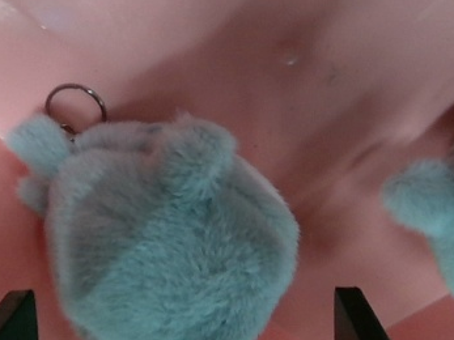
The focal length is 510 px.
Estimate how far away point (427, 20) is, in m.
0.17
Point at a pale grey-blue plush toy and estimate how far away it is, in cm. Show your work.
Position in the image: (173, 238)
Edge pixels: (59, 295), (288, 209)
Span in pixels = sqrt((288 - 59)**2 + (295 - 209)**2) = 245 px
True span ~ 7.5 cm
Depth = focal length * true span / span in pixels = 510 * 7.5 / 245 = 15.6 cm
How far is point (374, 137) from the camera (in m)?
0.20
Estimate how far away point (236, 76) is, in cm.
18.9
